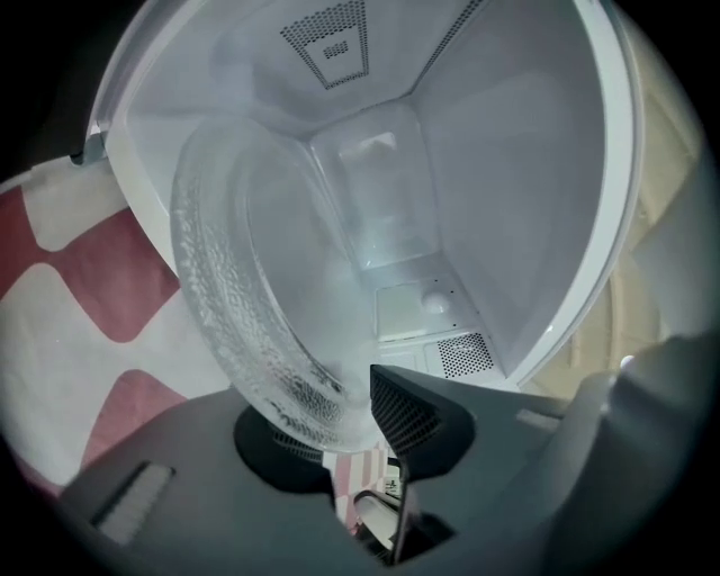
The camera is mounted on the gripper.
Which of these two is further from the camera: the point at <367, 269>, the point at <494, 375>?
I think the point at <367, 269>.
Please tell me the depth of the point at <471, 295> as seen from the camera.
It's about 20.2 cm away.
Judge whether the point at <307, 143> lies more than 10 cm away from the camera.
yes
